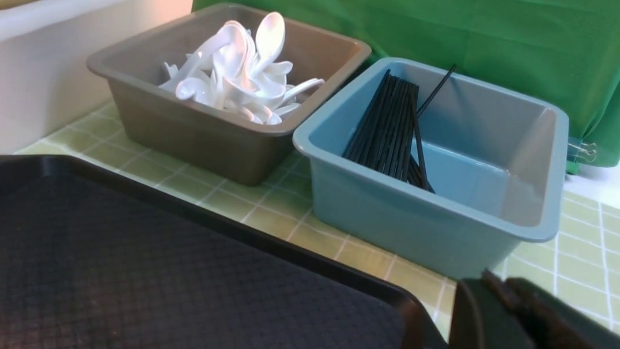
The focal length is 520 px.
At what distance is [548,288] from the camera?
0.472 m

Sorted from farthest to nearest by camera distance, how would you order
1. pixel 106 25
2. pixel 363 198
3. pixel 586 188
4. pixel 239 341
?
pixel 586 188 > pixel 106 25 > pixel 363 198 > pixel 239 341

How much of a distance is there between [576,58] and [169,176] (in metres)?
0.452

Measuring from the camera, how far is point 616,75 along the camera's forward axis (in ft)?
1.853

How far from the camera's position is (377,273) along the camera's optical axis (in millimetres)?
442

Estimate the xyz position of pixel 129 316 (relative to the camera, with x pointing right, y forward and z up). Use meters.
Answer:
(-0.124, 0.356, -0.098)

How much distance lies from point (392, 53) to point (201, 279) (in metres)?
0.404

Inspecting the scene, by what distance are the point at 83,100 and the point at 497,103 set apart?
0.451 m

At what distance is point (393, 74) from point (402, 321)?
1.032 feet

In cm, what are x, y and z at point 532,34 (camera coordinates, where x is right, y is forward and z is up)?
(24.7, 59.1, 15.5)

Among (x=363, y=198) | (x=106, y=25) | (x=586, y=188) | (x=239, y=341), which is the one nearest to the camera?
(x=239, y=341)

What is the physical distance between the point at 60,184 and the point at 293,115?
0.217 metres

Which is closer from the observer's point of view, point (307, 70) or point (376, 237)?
point (376, 237)

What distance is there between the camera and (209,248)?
0.425 meters

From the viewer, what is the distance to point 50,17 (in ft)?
1.451

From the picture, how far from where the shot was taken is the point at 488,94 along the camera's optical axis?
1.946 ft

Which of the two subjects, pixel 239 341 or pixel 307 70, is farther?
pixel 307 70

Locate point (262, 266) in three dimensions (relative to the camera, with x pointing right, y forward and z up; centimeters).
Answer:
(-3.8, 42.0, -7.4)

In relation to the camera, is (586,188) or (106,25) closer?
(106,25)

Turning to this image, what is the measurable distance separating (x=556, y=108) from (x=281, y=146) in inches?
11.91

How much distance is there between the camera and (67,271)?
37.9cm

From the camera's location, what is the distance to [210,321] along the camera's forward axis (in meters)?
0.365

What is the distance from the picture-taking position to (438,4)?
0.620 metres
